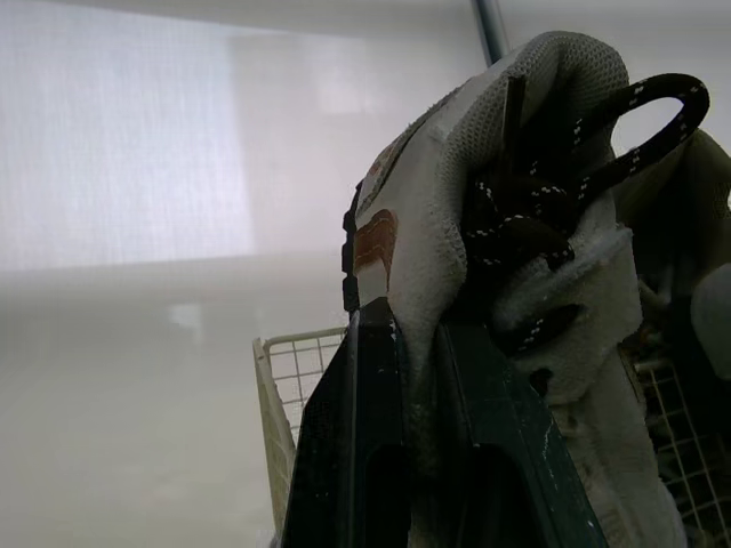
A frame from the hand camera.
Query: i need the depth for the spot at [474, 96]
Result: 8.6cm
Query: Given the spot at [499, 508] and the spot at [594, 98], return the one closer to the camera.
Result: the spot at [499, 508]
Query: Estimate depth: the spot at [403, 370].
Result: 7.7cm
